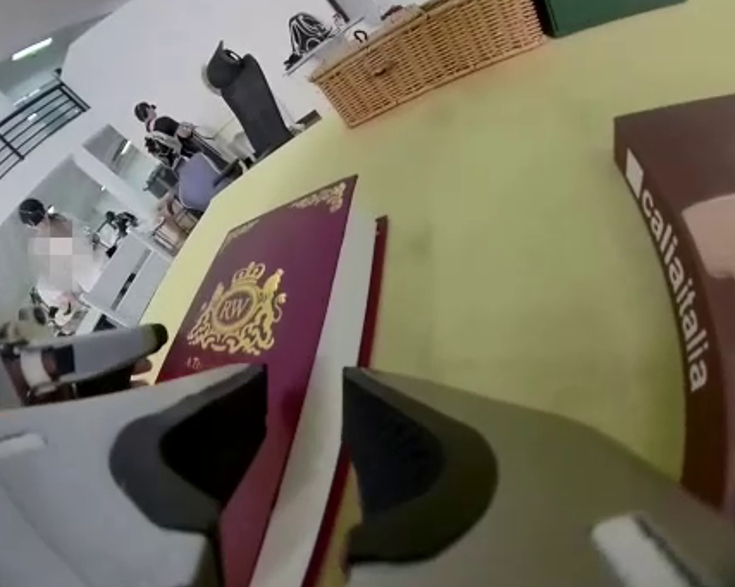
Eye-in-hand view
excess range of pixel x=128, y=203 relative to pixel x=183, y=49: 4 ft
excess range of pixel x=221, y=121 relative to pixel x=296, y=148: 7 ft
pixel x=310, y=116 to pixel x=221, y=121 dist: 4 ft
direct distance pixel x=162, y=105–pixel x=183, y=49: 3 ft
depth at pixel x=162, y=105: 7 ft
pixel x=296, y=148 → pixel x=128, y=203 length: 14 ft
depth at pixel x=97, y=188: 8 ft
